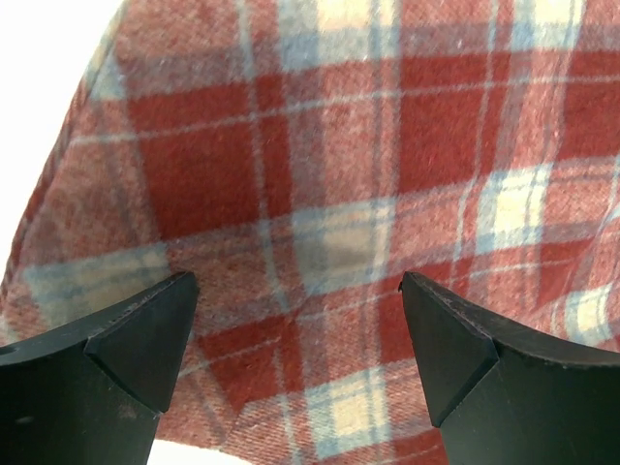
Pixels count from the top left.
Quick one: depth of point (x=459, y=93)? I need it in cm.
14.7cm
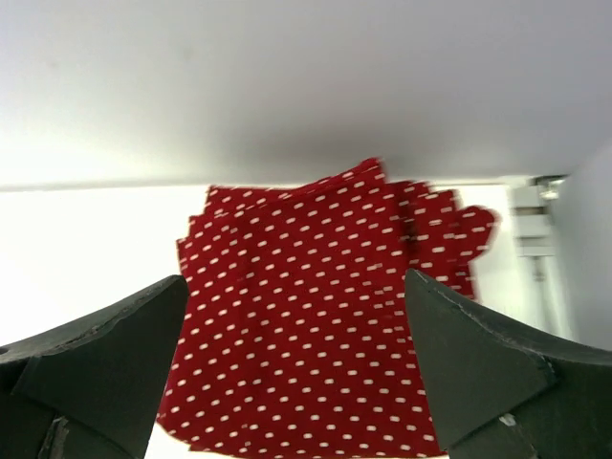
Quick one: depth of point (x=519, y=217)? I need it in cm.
33.2cm
